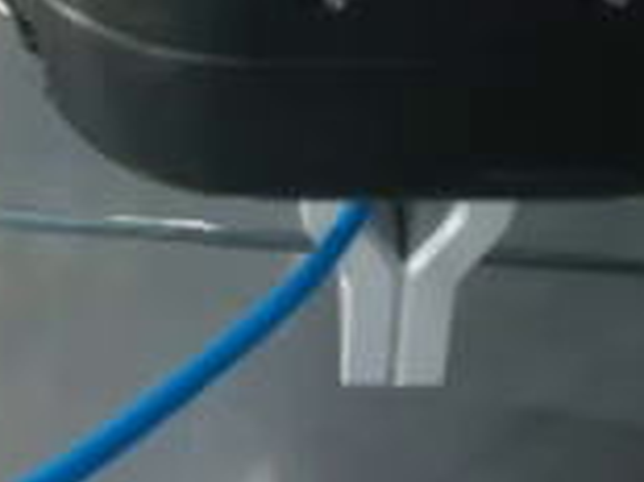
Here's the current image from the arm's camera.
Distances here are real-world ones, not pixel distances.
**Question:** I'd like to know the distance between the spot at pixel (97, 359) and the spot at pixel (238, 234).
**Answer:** Around 34 mm.

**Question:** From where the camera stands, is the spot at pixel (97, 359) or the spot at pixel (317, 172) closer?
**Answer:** The spot at pixel (317, 172).

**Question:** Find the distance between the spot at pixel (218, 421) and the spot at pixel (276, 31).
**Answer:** Close to 90 mm.

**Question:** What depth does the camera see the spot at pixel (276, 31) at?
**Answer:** Estimated at 80 mm.

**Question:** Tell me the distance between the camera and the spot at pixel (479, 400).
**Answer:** Somewhere near 177 mm.

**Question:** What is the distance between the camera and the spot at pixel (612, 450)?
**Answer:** It's about 176 mm away.

